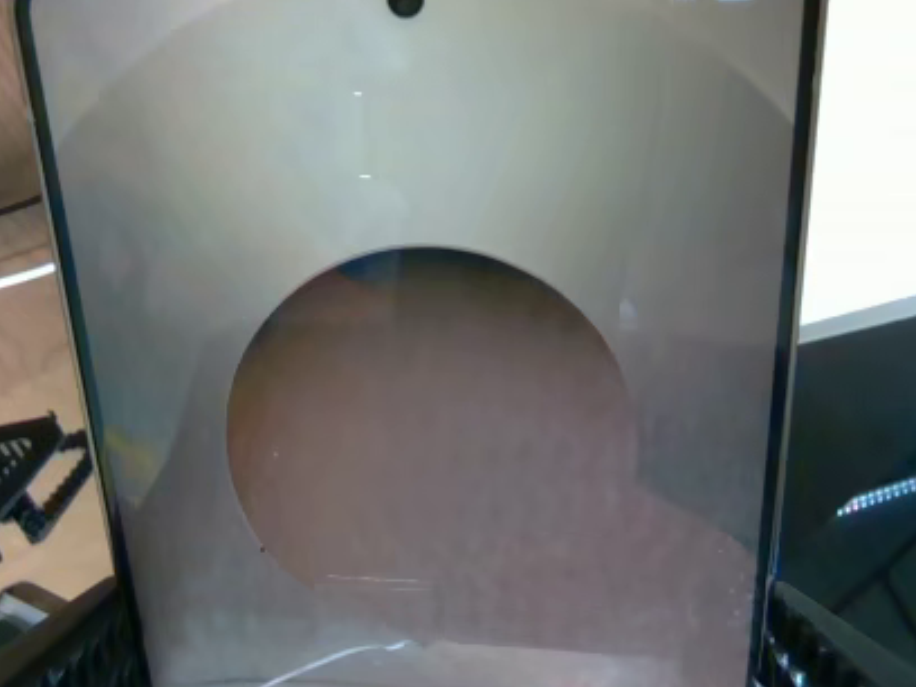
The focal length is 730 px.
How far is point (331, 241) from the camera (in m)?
0.075
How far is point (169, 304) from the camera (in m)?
0.077
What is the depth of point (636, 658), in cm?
8.9
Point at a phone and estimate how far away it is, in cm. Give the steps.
Position in the image: (425, 173)
Edge pixels: (77, 360), (789, 360)
Size in pixels = 789 − 77 = 712 px
Physical size ≈ 7.7 cm
Depth = focal length × physical size ÷ size in pixels = 730 × 7.7 ÷ 712 = 7.9 cm
